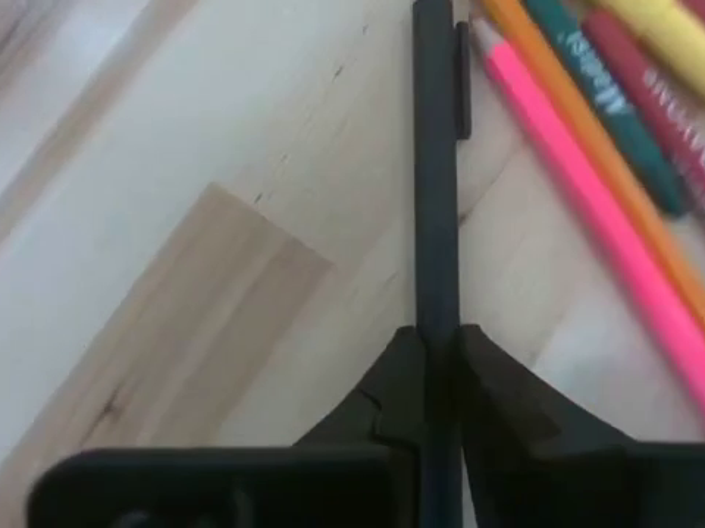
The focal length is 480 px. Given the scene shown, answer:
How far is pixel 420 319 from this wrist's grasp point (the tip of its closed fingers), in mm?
20

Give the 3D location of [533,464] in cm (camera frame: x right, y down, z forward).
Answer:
(2.1, 2.3, 5.3)

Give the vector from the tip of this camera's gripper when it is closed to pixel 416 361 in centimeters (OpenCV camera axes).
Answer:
(-0.7, -0.2, -2.3)

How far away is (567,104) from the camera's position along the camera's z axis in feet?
0.288

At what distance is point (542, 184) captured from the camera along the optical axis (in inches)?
3.54

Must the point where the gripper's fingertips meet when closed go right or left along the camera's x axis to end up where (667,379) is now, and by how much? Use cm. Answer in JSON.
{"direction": "right", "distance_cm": 4.0}

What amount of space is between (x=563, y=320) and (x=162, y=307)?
7.9 centimetres

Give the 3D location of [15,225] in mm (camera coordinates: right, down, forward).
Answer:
(-70, -8, 104)

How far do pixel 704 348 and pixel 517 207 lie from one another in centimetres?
4.2

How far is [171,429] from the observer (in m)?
0.097

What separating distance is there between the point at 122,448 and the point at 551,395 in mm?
83

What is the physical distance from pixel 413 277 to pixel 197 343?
0.147 ft

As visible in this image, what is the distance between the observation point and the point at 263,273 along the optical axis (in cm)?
9.6

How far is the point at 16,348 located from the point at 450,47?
0.107 metres

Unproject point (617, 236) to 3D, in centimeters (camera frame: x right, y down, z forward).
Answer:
(4.9, -0.5, 8.5)

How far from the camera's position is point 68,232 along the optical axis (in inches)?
4.03

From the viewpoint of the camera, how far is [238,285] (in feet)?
0.318

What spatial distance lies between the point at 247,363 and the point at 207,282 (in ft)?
0.059

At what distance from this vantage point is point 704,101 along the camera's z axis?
0.086 metres

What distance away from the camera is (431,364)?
0.090 meters

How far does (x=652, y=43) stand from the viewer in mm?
88

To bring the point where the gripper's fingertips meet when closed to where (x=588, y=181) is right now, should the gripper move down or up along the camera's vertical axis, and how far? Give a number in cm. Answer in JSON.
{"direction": "up", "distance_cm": 3.5}
